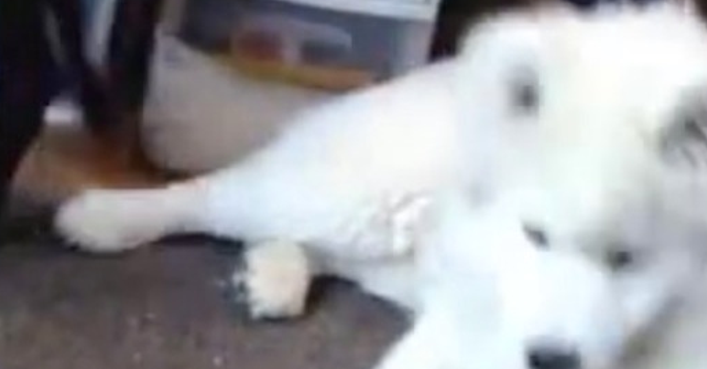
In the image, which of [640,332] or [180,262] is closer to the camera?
[640,332]

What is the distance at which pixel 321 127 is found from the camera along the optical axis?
82.4 inches

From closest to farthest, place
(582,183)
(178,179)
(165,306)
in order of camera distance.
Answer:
(582,183) → (165,306) → (178,179)

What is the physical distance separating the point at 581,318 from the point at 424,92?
0.52m

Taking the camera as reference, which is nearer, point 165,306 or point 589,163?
point 589,163

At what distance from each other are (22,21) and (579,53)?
0.59m

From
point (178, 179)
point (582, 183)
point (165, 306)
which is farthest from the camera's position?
point (178, 179)

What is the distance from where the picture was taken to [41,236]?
210 cm

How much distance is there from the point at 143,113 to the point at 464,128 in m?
0.71

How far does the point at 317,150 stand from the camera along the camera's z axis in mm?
2085

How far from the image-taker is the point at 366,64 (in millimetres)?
2629

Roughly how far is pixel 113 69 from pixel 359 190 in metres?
0.50

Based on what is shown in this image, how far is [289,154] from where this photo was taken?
2104 mm

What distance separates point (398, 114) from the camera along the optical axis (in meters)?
2.04

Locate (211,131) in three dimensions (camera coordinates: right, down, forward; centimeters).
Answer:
(-16, -6, 232)

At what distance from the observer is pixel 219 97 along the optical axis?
2.33 m

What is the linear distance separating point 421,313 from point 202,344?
0.68 ft

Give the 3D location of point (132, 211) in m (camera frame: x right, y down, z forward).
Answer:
(-0.23, 0.03, 2.11)

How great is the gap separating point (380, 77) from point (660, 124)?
3.36ft

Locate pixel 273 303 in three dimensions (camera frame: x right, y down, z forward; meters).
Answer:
(-0.08, 0.12, 2.01)

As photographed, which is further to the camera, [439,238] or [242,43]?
[242,43]

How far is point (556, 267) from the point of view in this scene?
1600 mm

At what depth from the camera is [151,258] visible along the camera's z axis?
210 centimetres
